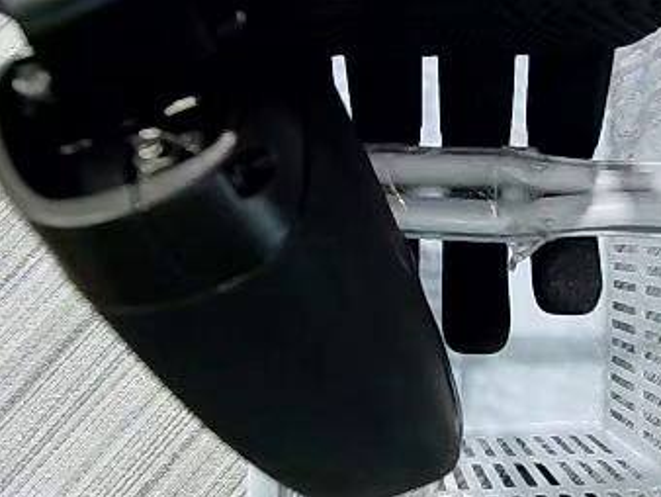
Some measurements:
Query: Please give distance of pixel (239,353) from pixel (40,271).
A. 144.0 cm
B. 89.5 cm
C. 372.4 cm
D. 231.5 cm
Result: B
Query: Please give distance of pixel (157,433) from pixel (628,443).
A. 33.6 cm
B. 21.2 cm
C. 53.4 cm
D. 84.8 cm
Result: C
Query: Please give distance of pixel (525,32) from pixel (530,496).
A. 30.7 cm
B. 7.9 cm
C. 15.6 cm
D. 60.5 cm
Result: A
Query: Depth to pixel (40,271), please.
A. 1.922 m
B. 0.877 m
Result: B
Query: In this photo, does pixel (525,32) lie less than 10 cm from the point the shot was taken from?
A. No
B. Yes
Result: B
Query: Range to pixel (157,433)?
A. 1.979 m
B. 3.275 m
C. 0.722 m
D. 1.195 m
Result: C
